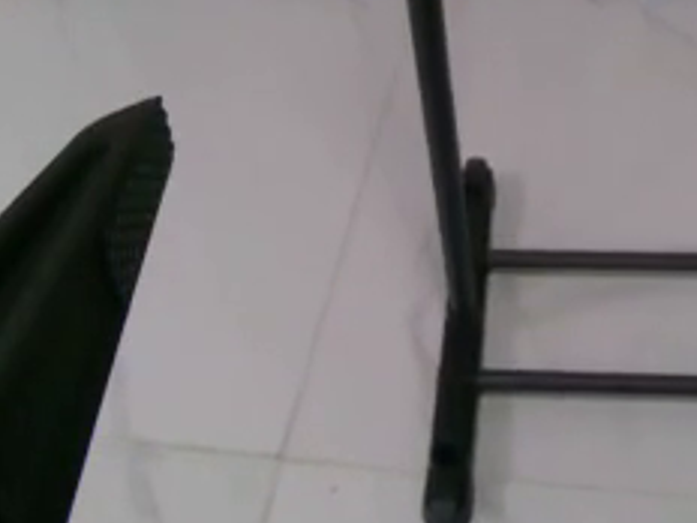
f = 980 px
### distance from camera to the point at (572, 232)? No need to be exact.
About 102 cm.

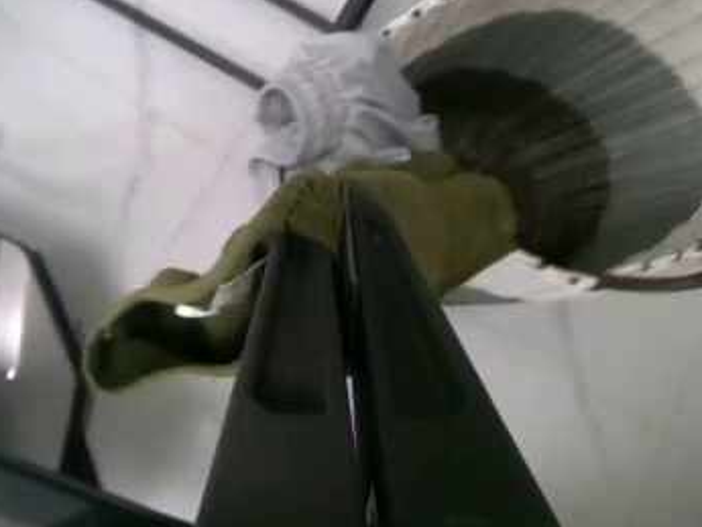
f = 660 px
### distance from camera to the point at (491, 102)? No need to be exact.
About 100 cm.

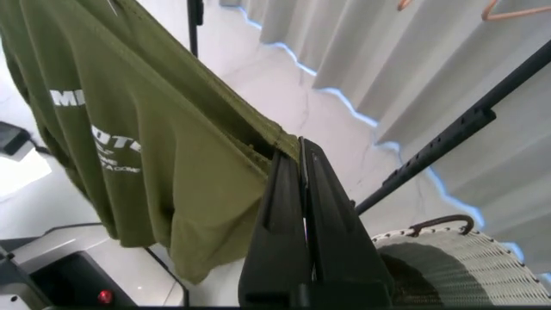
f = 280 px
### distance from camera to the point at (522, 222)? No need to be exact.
About 105 cm.

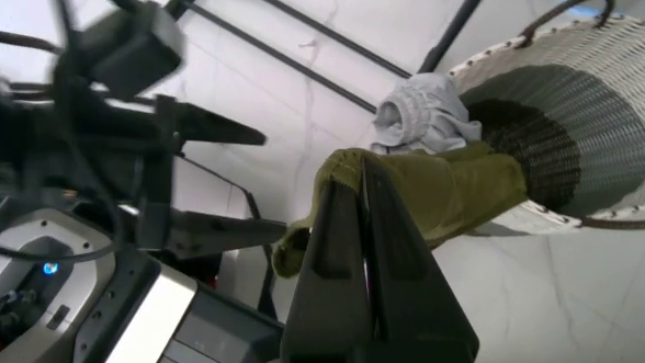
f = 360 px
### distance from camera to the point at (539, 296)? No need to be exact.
About 92 cm.

